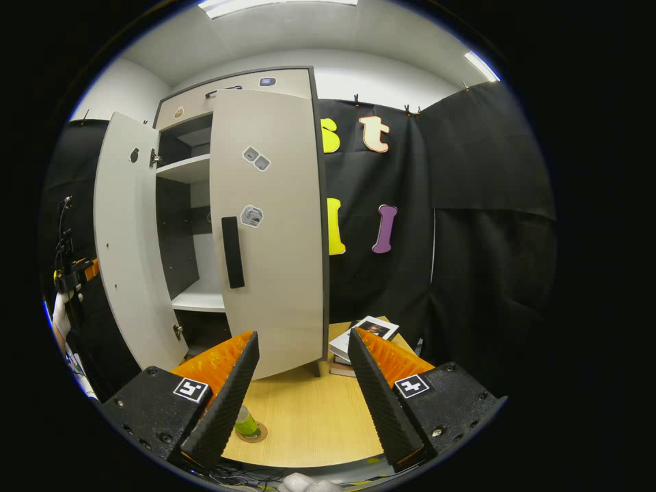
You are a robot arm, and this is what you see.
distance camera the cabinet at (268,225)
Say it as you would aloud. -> Seventeen inches
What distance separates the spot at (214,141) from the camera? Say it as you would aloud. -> Thirteen inches
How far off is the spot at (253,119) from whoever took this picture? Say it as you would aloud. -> Fourteen inches
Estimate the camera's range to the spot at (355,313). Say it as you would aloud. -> Forty-five inches
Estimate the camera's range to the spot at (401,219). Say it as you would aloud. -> Forty-three inches
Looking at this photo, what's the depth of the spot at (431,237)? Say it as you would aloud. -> Forty-four inches
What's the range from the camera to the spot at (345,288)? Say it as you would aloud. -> Forty-three inches
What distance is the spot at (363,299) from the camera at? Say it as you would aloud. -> Forty-four inches
